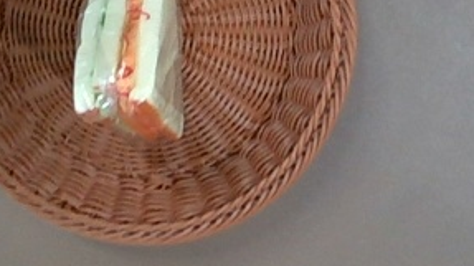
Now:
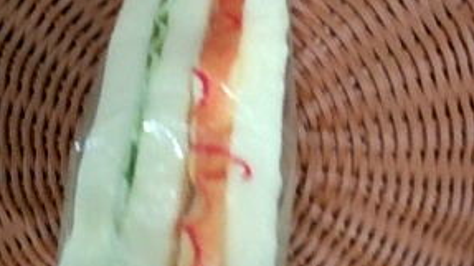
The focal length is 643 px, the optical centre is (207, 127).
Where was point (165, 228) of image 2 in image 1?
[117, 38]
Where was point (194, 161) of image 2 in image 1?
[128, 15]
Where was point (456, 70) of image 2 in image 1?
out of view
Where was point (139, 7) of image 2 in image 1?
out of view
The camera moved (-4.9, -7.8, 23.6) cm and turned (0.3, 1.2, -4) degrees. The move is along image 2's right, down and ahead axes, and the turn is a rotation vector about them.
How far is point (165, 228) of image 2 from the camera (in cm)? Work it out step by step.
In image 1: (117, 38)
Lens distortion: small
With the camera's turn undone = (117, 38) rotated by (-0.3, -1.2, 4) degrees = (110, 35)
Shift in y = 35 − 228 = -193 px
Pixels from centre = 35 − 127 = -92 px
Depth = (focal length × move down − pixels from centre × move ahead) / shift = (643 × (-7.8) − (-92) × 23.6) / (-193) = (-5015.4 − (-2171.2)) / (-193) = -2844.2 / (-193) = 14.7 cm
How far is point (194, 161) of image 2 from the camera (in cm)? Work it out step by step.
In image 1: (128, 15)
Lens distortion: small
With the camera's turn undone = (128, 15) rotated by (-0.3, -1.2, 4) degrees = (122, 12)
Shift in y = 12 − 161 = -149 px
Pixels from centre = 12 − 127 = -115 px
Depth = (focal length × move down − pixels from centre × move ahead) / shift = (643 × (-7.8) − (-115) × 23.6) / (-149) = (-5015.4 − (-2714)) / (-149) = -2301.4 / (-149) = 15.4 cm
